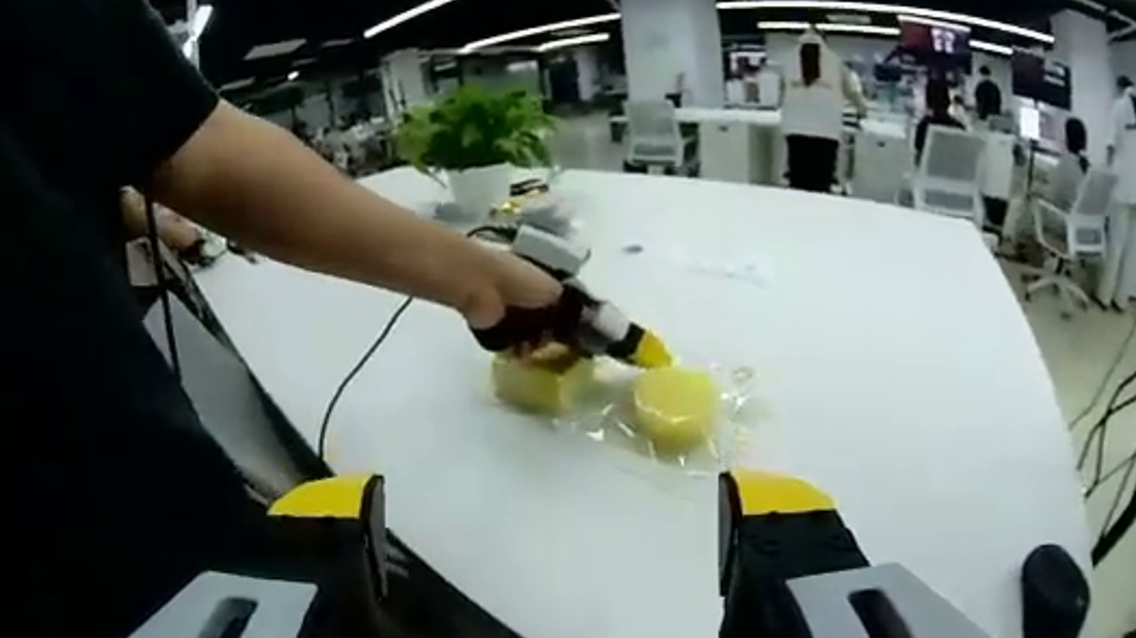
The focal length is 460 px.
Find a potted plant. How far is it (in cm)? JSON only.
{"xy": [481, 133], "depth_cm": 95.8}
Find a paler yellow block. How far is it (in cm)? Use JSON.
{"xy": [542, 383], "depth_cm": 42.3}
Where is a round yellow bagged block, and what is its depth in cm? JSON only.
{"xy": [678, 399], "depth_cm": 36.3}
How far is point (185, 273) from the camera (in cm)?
103.3
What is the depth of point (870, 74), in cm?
456.4
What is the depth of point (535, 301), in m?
0.381
